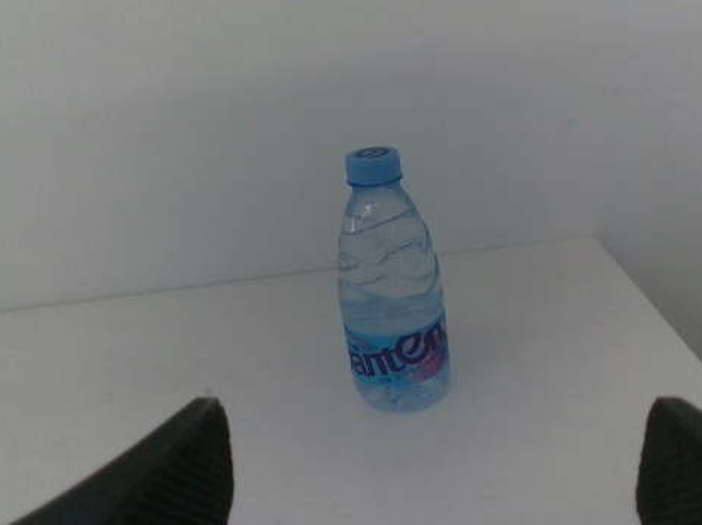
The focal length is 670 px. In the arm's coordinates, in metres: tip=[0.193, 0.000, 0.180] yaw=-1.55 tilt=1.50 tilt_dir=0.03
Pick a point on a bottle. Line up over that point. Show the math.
Bottle: pixel (389, 267)
Going straight down, the gripper lands: below the picture
Offset right in the picture ≈ -0.021 m
Offset up in the picture ≈ 0.261 m
Picture right, in the arm's axes = (cos(yaw), sin(yaw)) = (cos(-1.55), sin(-1.55)) = (0.021, -1.000)
Picture up, in the arm's axes = (-sin(yaw), cos(yaw)) = (1.000, 0.021)
Move = offset right × picture right + offset up × picture up = -0.021 × (0.021, -1.000) + 0.261 × (1.000, 0.021) = (0.261, 0.026) m
New position = tip + move = (0.193, 0.000) + (0.261, 0.026) = (0.454, 0.026) m
Length of the move = √(0.261² + 0.026²) = 0.262 m
Lined up before moving (within 0.02 m)? 0.262 ≥ 0.02, so no
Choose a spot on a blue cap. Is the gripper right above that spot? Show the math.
Blue cap: pixel (372, 163)
Going straight down, the gripper lands: below the picture
Offset right in the picture ≈ -0.025 m
Offset up in the picture ≈ 0.270 m
Picture right, in the arm's axes = (cos(yaw), sin(yaw)) = (cos(-1.55), sin(-1.55)) = (0.021, -1.000)
Picture up, in the arm's axes = (-sin(yaw), cos(yaw)) = (1.000, 0.021)
Move = offset right × picture right + offset up × picture up = -0.025 × (0.021, -1.000) + 0.270 × (1.000, 0.021) = (0.269, 0.031) m
New position = tip + move = (0.193, 0.000) + (0.269, 0.031) = (0.462, 0.031) m
Length of the move = √(0.269² + 0.031²) = 0.271 m
Lined up (within 0.02 m)? 0.271 ≥ 0.02, so no
